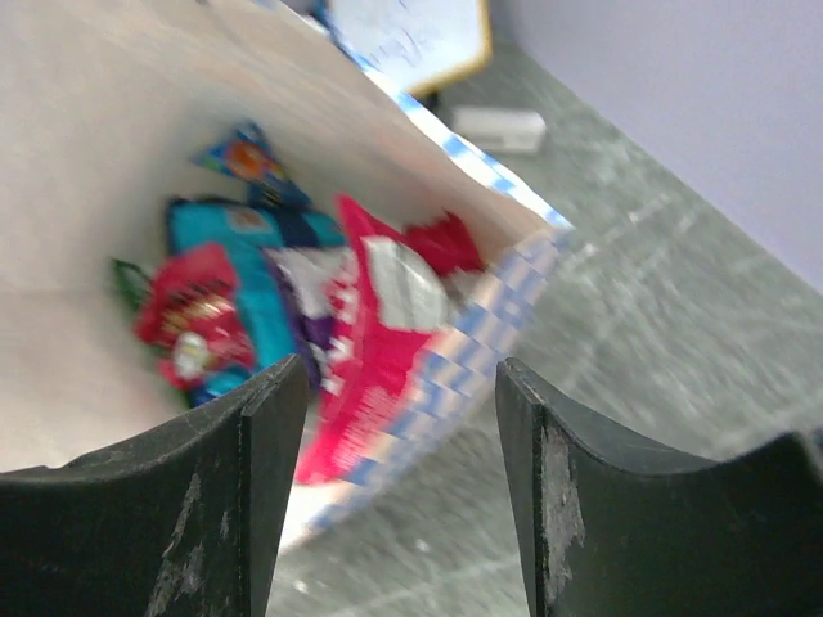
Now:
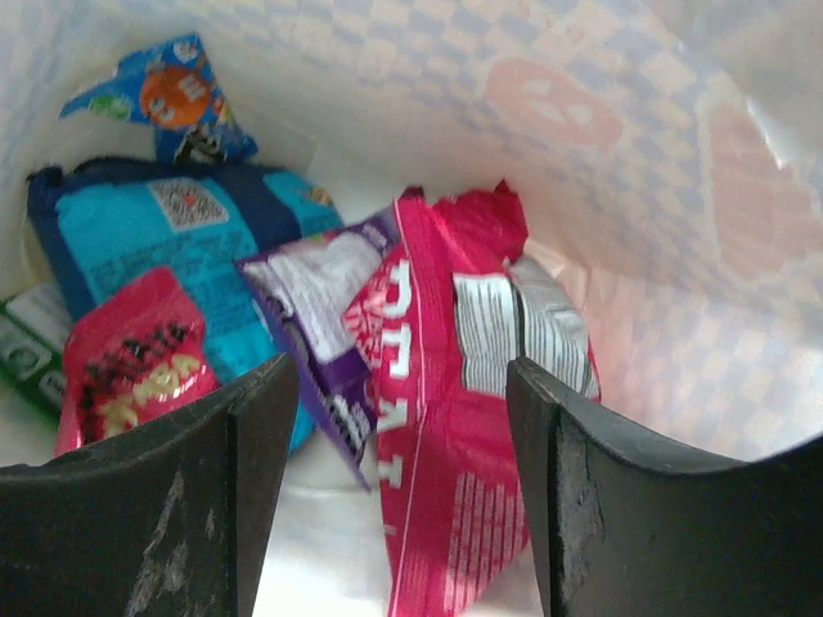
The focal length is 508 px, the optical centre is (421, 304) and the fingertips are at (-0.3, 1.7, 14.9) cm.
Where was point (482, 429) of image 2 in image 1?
[392, 357]
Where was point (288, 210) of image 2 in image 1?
[313, 231]
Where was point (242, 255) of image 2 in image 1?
[267, 246]
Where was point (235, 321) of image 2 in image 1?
[257, 285]
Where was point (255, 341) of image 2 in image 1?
[266, 297]
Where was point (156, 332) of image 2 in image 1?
[205, 281]
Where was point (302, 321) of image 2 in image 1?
[296, 287]
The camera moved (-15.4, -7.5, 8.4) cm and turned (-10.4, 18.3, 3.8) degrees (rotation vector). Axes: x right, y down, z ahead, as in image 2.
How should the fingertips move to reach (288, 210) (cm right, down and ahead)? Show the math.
Match in image 1: (313, 231)
Lens distortion: small
Corrected for the turn = (313, 231) rotated by (10.4, -18.3, -3.8) degrees = (104, 130)
Parallax in x = 104 - 288 = -184 px
Pixels from centre = 104 - 421 = -317 px
Depth = (focal length * move right - pixels from centre * move ahead) / parallax = (508 * (-15.4) - (-317) * 8.4) / (-184) = (-7823.2 - (-2662.8)) / (-184) = -5160.4 / (-184) = 28.0 cm
Right of the camera = (x - centre x) * depth / focal length = (288 - 421) * 28.0 / 508 = -7.3 cm
Down from the camera = (y - centre y) * depth / focal length = (210 - 304) * 28.0 / 508 = -5.2 cm
From the fingertips = (right, down, depth) - fingertips = (-7.3, -5.2, 28.0) - (-0.3, 1.7, 14.9) = (-7.0, -6.9, 13.1) cm
Between the fingers? no
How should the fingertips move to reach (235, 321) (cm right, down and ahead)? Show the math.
Match in image 1: (257, 285)
Lens distortion: small
Corrected for the turn = (257, 285) rotated by (10.4, -18.3, -3.8) degrees = (37, 198)
Parallax in x = 37 - 235 = -198 px
Pixels from centre = 37 - 421 = -384 px
Depth = (focal length * move right - pixels from centre * move ahead) / parallax = (508 * (-15.4) - (-384) * 8.4) / (-198) = (-7823.2 - (-3225.6)) / (-198) = -4597.6 / (-198) = 23.2 cm
Right of the camera = (x - centre x) * depth / focal length = (235 - 421) * 23.2 / 508 = -8.5 cm
Down from the camera = (y - centre y) * depth / focal length = (321 - 304) * 23.2 / 508 = 0.8 cm
From the fingertips = (right, down, depth) - fingertips = (-8.5, 0.8, 23.2) - (-0.3, 1.7, 14.9) = (-8.2, -0.9, 8.3) cm
Between the fingers? no
